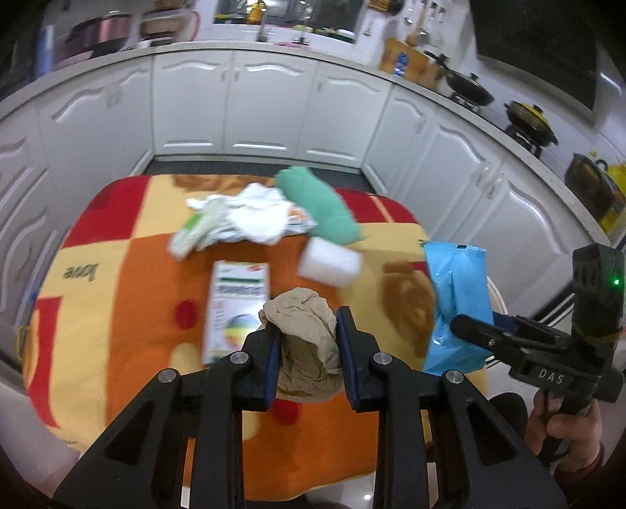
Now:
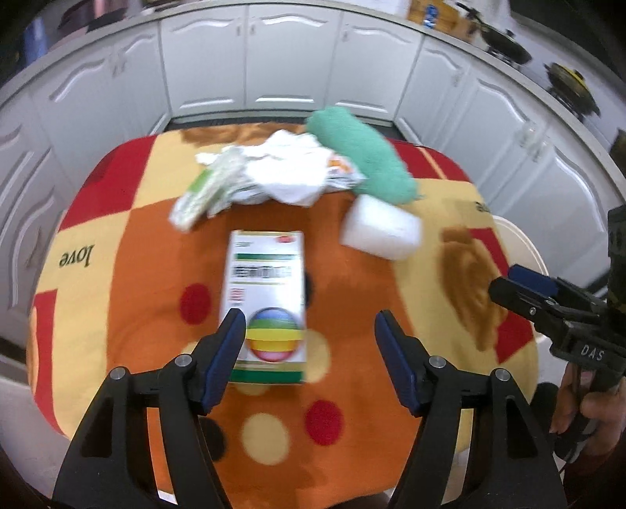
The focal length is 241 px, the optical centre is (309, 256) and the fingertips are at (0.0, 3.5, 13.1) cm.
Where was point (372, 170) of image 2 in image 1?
[323, 218]
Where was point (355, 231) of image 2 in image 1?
[308, 264]
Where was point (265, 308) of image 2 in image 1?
[239, 315]
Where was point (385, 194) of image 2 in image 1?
[332, 236]
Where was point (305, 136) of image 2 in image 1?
[273, 190]
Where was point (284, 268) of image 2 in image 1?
[255, 288]
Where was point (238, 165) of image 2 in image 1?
[221, 212]
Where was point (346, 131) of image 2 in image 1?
[305, 187]
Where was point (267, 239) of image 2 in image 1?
[242, 268]
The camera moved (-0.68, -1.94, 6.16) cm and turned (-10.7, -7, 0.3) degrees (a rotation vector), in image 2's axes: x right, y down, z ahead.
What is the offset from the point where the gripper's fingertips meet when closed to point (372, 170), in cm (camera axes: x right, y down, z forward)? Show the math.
Same point in image 1: (323, 218)
Lens distortion: too large to triangulate
Depth ≈ 20.4 cm
Right of the camera ≈ 5.7 cm
Down from the camera ≈ -7.7 cm
From the fingertips = (right, down, depth) − fingertips = (5.7, -7.7, 20.4) − (0.0, 3.5, 13.1) = (5.7, -11.2, 7.3) cm
Would the fingertips close on that exact spot? no
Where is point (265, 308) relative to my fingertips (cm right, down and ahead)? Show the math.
Same point in image 1: (239, 315)
Lens distortion: small
Without the rotation = (239, 315) rotated by (10.7, 7, -0.3) degrees = (272, 268)
Parallax in y = 268 − 308 = -40 px
Pixels from centre = 268 − 256 = 12 px
Depth = (focal length × move down − pixels from centre × move ahead) ÷ parallax = (241 × (-1.94) − 12 × 6.16) ÷ (-40) = (-467.54 − 73.92) ÷ (-40) = -541.46 ÷ (-40) = 13.5 cm
Right of the camera = (x − centre x) × depth ÷ focal length = (265 − 309) × 13.5 ÷ 241 = -2.5 cm
Down from the camera = (y − centre y) × depth ÷ focal length = (308 − 256) × 13.5 ÷ 241 = 2.9 cm
From the fingertips = (right, down, depth) − fingertips = (-2.5, 2.9, 13.5) − (0.0, 3.5, 13.1) = (-2.5, -0.6, 0.4) cm
Would the fingertips close on that exact spot? maybe
